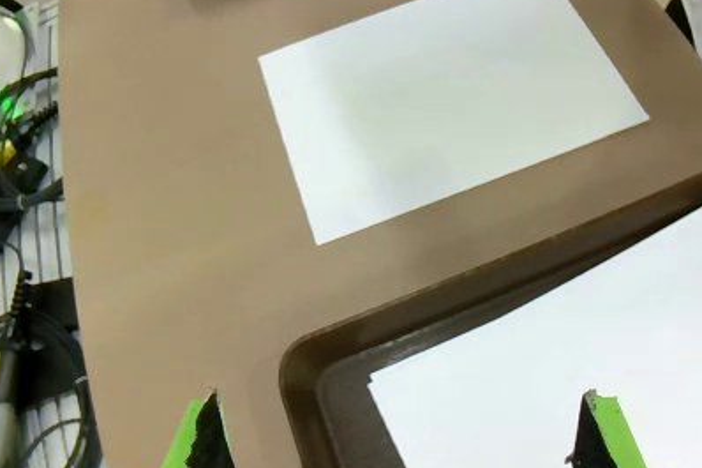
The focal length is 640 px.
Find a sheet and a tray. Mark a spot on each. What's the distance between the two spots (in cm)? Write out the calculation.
Sheet: at (408, 106), depth ≈ 54.2 cm
Tray: at (346, 447), depth ≈ 42.3 cm
Difference across the image ≈ 25.8 cm
Depth difference = 54.2 - 42.3 = 11.9 cm
Total distance = sqrt(difference across the image^2 + depth difference^2) = sqrt(25.8^2 + 11.9^2) = 28.4 cm
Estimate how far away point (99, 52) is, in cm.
62.8
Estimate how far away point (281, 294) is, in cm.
48.5
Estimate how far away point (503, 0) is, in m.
0.58
